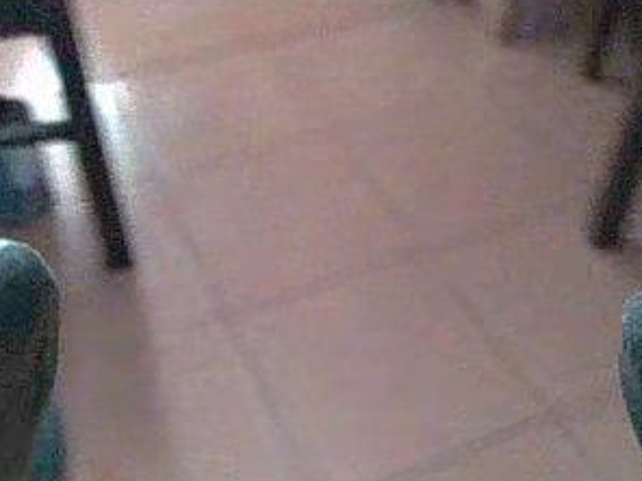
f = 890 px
The camera is separated from point (515, 360) by 39in.
The camera is separated from point (29, 323) by 4in.
The camera is separated from point (469, 308) by 41in.
The camera is separated from point (5, 315) by 3in.
The camera is separated from point (339, 371) by 38in.
The camera is separated from point (63, 224) by 44in.
